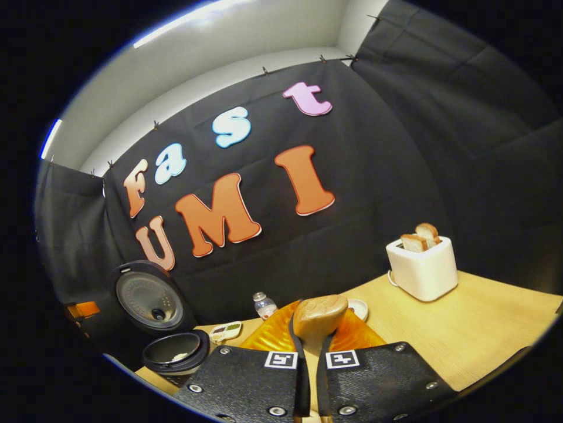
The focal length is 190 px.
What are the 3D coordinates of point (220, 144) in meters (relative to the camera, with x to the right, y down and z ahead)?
(-0.288, -0.341, 0.778)

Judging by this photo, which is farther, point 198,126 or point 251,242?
point 198,126

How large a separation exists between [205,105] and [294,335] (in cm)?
114.1

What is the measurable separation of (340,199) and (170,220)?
77.3cm

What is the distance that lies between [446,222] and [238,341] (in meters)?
1.02

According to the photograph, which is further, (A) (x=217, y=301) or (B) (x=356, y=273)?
(A) (x=217, y=301)

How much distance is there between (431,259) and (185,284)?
0.99 m

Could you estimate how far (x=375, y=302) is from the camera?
461mm

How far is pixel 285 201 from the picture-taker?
2.371ft

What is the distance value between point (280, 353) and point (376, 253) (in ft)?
2.39

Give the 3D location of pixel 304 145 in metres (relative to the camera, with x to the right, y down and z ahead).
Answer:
(0.086, -0.309, 0.730)

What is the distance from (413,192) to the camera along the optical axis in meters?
0.64

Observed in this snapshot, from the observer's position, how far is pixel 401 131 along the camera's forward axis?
25.61 inches

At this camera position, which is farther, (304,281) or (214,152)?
(214,152)

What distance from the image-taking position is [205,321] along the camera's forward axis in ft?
2.55

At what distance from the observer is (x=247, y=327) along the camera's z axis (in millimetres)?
620

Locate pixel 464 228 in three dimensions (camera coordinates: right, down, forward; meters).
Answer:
(0.727, 0.074, 0.485)

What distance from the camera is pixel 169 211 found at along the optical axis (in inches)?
31.21

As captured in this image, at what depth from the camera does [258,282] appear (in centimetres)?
72.2

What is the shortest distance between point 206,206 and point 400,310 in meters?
0.80

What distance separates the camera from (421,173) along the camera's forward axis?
2.067ft
